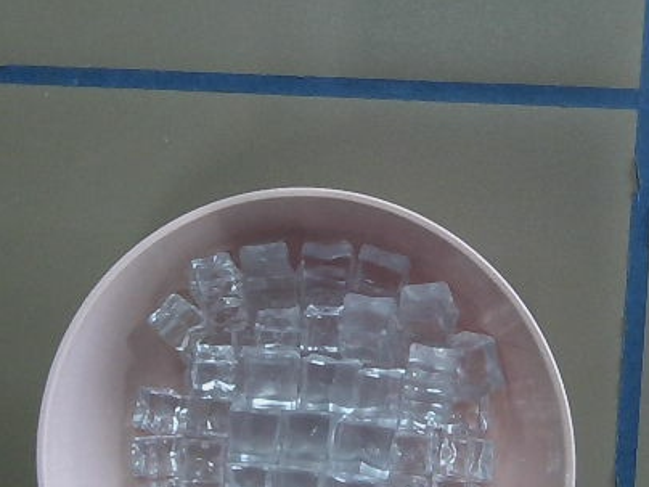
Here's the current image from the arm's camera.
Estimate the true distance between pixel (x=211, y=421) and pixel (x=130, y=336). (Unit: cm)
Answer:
approximately 5.2 cm
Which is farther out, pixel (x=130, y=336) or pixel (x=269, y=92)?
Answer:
pixel (x=269, y=92)
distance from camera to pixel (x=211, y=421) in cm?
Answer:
approximately 33.1 cm
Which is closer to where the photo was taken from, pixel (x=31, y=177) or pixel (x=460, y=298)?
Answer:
pixel (x=460, y=298)
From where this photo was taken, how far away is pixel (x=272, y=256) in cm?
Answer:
approximately 33.0 cm
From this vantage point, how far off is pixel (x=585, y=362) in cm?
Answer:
approximately 35.5 cm
